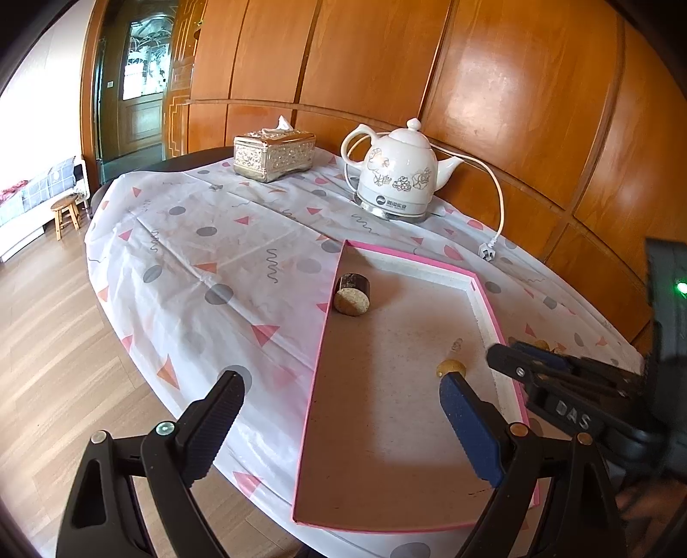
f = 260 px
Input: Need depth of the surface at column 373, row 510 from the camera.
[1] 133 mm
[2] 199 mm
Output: 1
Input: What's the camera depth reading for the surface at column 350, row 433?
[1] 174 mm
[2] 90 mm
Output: 1
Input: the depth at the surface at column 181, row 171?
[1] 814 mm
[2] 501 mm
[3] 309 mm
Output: 2
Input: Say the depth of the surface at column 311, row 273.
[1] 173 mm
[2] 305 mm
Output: 2
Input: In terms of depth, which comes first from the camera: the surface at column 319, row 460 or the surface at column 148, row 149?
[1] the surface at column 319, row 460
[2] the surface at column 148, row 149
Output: 1
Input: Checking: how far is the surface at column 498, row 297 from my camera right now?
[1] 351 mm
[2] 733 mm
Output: 1
